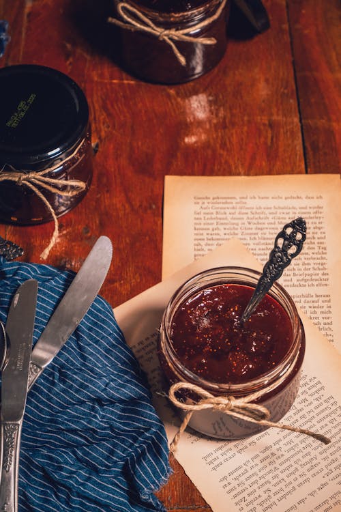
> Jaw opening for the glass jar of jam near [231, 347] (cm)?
Around 8.0 centimetres
